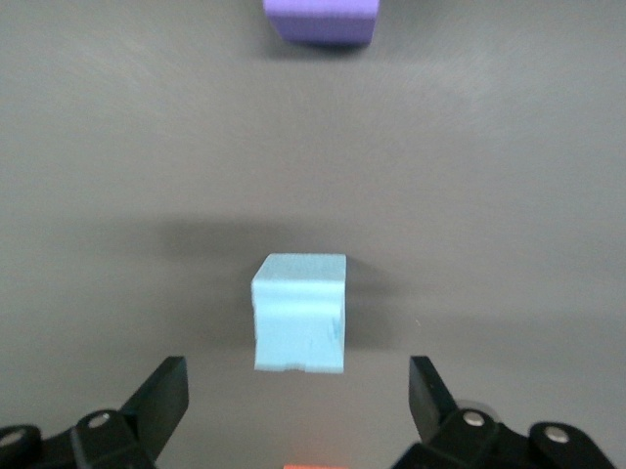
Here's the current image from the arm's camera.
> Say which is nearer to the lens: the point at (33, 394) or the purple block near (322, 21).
The purple block near (322, 21)
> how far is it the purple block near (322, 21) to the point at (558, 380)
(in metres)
0.319 meters
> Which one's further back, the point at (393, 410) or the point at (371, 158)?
The point at (393, 410)
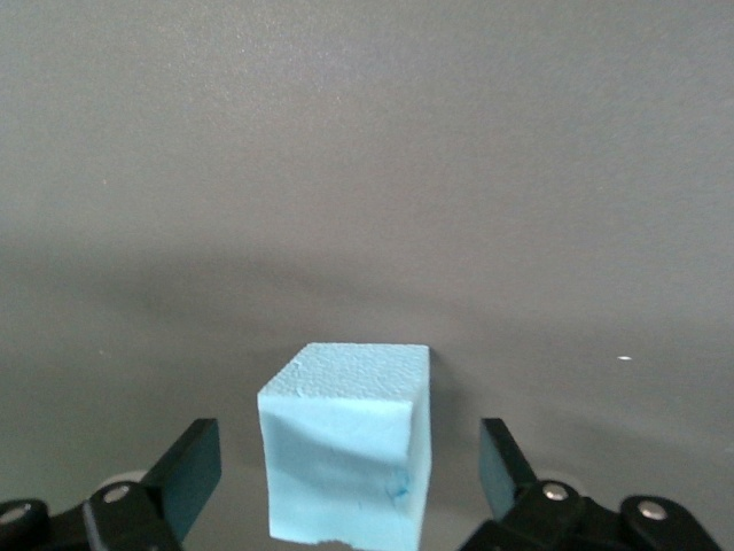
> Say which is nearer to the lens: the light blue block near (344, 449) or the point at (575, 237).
The light blue block near (344, 449)
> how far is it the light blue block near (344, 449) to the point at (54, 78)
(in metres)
0.225 meters
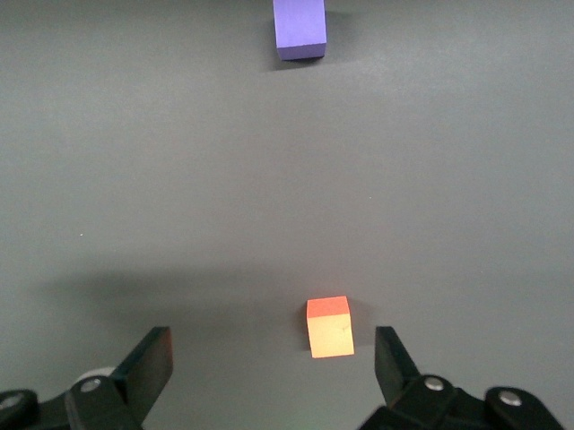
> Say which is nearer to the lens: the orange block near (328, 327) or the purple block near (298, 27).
The purple block
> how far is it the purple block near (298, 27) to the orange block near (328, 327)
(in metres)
0.393 meters
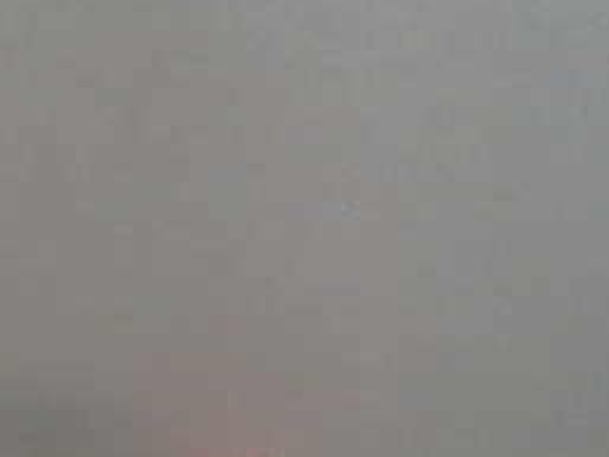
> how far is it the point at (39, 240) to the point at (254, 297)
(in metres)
0.126 meters
